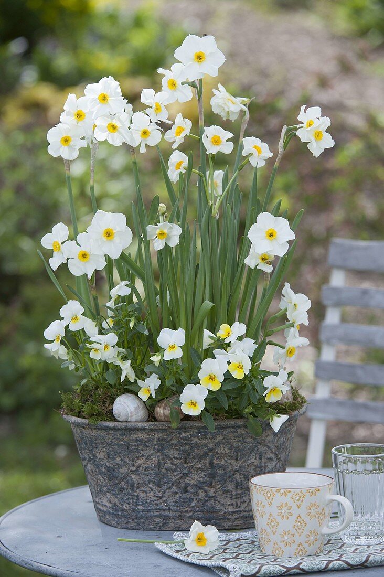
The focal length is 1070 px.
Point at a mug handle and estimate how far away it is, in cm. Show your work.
Pixel: (347, 512)
Edges: (336, 532), (343, 497)
Size in pixels = sqrt((343 - 336)**2 + (532 - 497)**2) = 36 px
Real size ~ 4.1 cm
Distance = focal length * real size / size in pixels = 1070 * 4.1 / 36 = 121.9 cm
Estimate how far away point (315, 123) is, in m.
1.29
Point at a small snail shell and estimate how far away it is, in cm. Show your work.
Pixel: (129, 408)
Edges: (113, 404), (148, 414)
Size in pixels = sqrt((148 - 113)**2 + (414 - 404)**2) = 36 px
Real size ~ 4.3 cm
Distance = focal length * real size / size in pixels = 1070 * 4.3 / 36 = 127.8 cm
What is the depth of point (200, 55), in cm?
125.9
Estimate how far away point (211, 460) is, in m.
1.30
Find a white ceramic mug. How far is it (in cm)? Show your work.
Pixel: (294, 512)
Edges: (252, 508), (352, 516)
Size in pixels = sqrt((352 - 252)**2 + (516 - 508)**2) = 100 px
Real size ~ 11.4 cm
Distance = focal length * real size / size in pixels = 1070 * 11.4 / 100 = 122.0 cm
